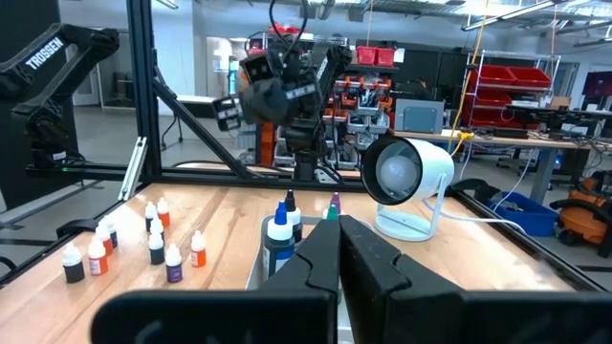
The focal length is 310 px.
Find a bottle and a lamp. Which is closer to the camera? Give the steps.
Bottle: pixel (71, 254), depth: about 36.7 cm
Lamp: pixel (406, 166), depth: about 49.8 cm
Depths: 36.7 < 49.8
Closer: bottle
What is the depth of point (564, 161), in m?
3.266
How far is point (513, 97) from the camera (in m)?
3.768
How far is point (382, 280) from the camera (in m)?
0.062
